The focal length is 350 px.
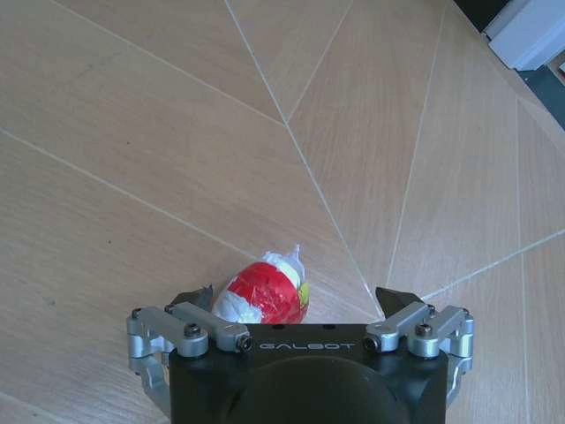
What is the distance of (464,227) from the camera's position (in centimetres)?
36.8

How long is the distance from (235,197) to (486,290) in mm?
262

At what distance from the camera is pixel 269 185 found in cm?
31.1

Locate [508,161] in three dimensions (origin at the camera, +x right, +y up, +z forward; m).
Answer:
(0.300, 0.069, 0.447)

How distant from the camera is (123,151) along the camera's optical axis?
28.0 centimetres

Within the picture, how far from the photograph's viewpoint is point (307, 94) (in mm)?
380

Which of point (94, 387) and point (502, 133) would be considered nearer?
point (94, 387)

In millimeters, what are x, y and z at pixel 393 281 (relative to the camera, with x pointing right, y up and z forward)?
(103, -60, 309)

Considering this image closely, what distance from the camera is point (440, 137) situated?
42.3 cm

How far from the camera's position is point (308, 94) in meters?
0.381

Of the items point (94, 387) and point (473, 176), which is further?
point (473, 176)

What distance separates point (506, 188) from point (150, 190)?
0.409 m

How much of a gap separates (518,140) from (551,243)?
0.519 feet

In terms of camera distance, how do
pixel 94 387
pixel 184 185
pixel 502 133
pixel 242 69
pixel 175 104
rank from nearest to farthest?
pixel 94 387
pixel 184 185
pixel 175 104
pixel 242 69
pixel 502 133

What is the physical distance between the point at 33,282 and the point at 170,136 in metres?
0.152

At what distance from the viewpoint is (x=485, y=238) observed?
1.216 ft

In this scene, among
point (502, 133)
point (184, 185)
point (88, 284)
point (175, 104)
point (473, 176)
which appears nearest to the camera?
point (88, 284)

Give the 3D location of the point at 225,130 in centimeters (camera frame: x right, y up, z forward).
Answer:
(-5.0, 7.8, 32.3)

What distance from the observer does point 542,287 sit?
0.365 metres

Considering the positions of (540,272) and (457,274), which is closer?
(457,274)

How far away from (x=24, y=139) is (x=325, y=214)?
24.9 centimetres

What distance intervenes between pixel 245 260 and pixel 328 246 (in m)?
0.077

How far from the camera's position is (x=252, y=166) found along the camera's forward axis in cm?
31.5
